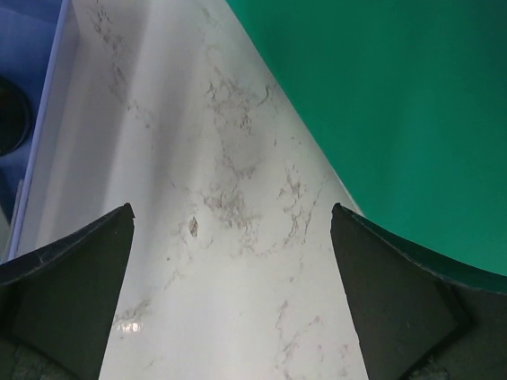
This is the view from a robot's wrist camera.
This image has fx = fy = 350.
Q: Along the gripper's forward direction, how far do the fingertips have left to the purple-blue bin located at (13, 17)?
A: 8.9 cm
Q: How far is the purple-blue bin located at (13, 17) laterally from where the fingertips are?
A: Left by 10.9 cm
